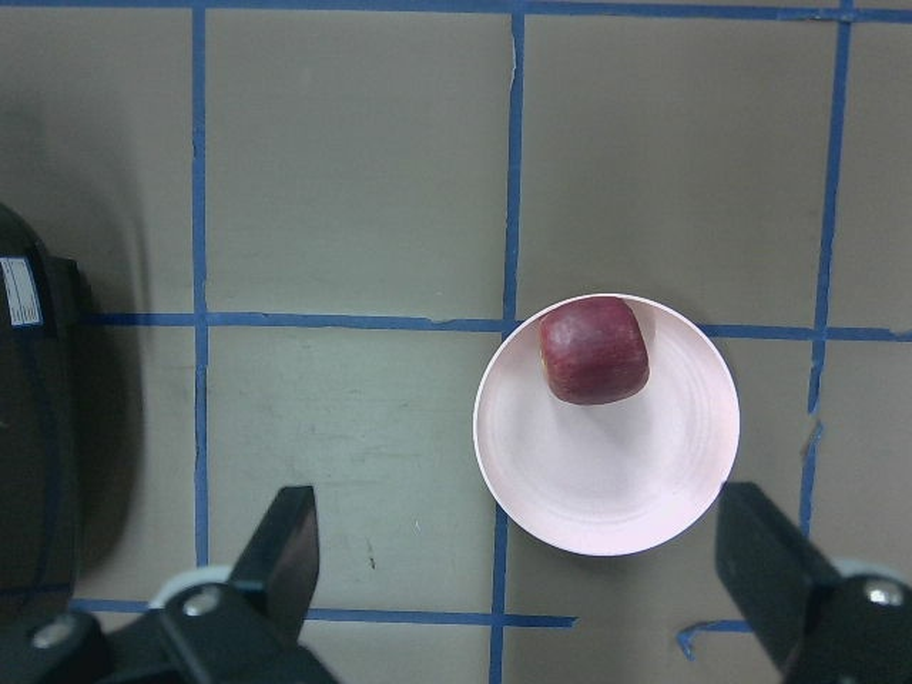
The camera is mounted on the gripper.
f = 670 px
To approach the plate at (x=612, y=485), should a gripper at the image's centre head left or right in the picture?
right

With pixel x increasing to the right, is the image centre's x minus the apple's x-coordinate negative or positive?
negative

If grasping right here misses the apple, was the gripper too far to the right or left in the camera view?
left

